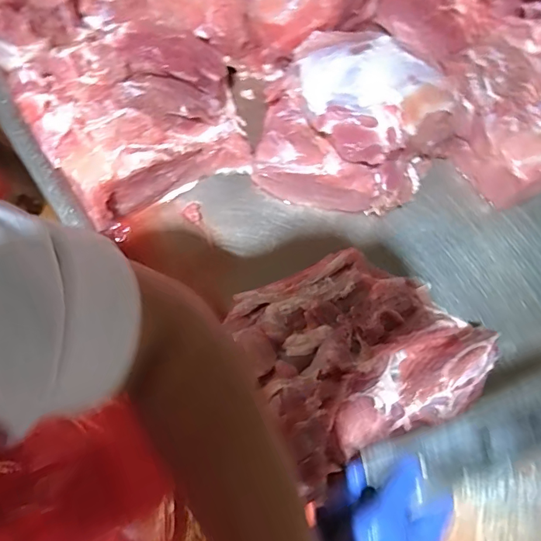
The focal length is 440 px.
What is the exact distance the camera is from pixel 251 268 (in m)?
0.565

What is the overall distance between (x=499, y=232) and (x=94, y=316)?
51.4 cm

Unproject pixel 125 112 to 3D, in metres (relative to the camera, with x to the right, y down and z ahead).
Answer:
(-0.164, -0.179, 0.502)

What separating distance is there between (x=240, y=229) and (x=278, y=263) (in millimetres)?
66

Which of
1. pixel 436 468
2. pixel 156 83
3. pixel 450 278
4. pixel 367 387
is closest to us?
pixel 436 468

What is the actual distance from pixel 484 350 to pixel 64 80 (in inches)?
21.03

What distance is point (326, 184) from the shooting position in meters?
0.528

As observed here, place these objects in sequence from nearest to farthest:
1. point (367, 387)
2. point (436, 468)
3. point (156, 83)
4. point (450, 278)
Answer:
1. point (436, 468)
2. point (367, 387)
3. point (156, 83)
4. point (450, 278)

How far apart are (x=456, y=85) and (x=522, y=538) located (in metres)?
0.510

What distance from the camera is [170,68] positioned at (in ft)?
1.640

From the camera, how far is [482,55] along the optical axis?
0.538 meters

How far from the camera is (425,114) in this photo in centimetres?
48.4

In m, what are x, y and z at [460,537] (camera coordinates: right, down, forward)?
(0.207, 0.292, 0.485)

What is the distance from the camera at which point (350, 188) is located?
524 millimetres

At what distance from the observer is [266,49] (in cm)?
56.5

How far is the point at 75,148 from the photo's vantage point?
50.4cm

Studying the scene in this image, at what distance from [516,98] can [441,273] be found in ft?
0.747

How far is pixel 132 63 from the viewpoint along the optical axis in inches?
19.25

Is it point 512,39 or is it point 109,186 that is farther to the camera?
point 512,39

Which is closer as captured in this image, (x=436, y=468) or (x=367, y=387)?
(x=436, y=468)

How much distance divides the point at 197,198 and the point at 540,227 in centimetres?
44.1

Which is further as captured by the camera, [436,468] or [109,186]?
[109,186]

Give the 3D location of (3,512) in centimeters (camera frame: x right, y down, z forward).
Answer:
(-11.0, 10.0, 18.4)
